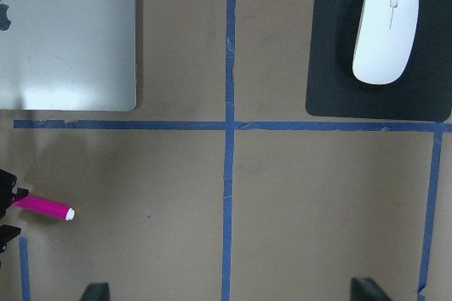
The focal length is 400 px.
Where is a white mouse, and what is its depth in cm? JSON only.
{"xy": [388, 19], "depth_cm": 40.9}
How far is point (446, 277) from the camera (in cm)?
47.7
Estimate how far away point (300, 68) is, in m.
0.44
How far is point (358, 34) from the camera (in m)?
0.41
